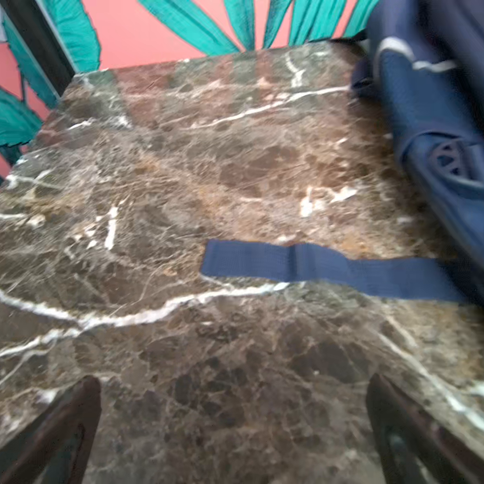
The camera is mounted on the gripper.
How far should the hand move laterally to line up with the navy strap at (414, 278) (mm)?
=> Right by 107 mm.
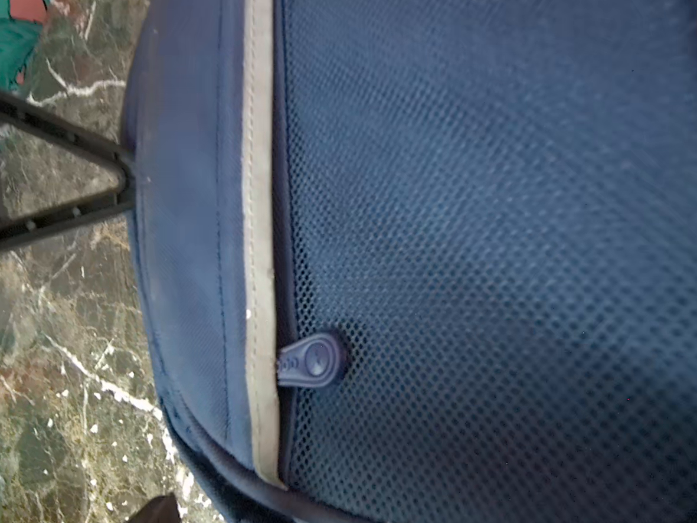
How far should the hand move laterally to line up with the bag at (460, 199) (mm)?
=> Right by 25 mm.
